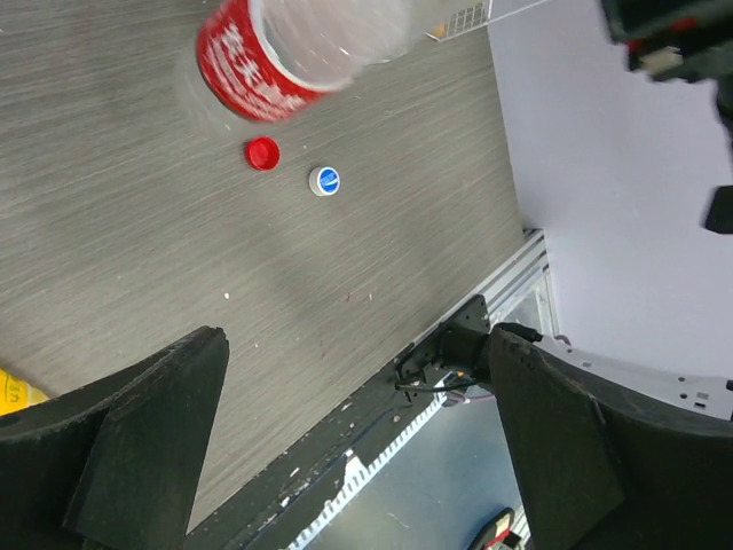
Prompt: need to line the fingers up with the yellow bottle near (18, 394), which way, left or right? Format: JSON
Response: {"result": "left"}

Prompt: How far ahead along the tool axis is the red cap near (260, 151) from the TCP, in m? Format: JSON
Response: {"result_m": 0.290}

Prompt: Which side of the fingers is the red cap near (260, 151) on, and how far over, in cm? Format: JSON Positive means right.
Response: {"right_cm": -9.8}

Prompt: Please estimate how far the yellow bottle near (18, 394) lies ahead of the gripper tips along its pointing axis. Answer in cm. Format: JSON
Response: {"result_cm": 4.7}

